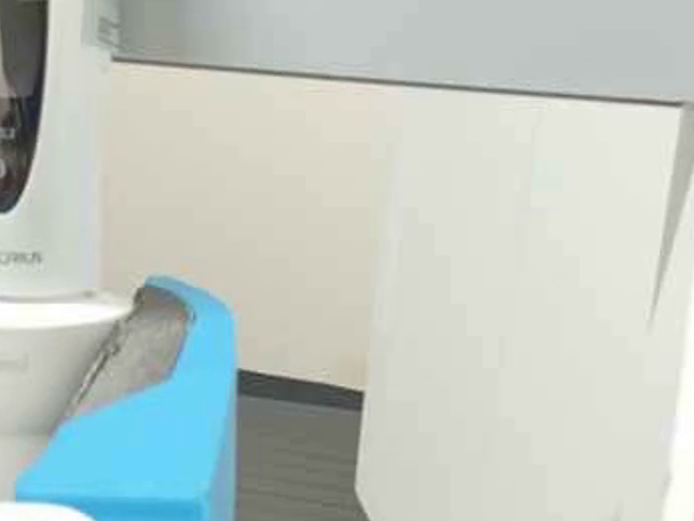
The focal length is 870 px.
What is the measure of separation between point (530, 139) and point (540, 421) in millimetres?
103

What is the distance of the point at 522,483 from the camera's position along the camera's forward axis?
0.33 m

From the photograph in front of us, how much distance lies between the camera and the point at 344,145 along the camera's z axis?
2.852 ft

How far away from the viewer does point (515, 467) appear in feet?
1.11

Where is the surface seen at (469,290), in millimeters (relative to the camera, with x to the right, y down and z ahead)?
(52, 13, 377)

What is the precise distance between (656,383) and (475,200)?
0.654 ft

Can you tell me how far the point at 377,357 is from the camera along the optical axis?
0.50 m

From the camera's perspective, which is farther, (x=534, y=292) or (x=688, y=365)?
(x=534, y=292)

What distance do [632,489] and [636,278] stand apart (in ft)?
0.30

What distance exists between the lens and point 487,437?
0.36 metres

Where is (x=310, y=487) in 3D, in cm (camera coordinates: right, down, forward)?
(-2.3, 14.5, 56.6)

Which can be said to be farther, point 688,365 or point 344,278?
point 344,278

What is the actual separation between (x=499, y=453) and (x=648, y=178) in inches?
5.54

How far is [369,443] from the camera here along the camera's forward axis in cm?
50.3

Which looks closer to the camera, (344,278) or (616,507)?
(616,507)

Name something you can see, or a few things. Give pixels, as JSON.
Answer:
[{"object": "pipette", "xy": [19, 226]}]

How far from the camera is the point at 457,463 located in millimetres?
389

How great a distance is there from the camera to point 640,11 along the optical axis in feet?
0.54
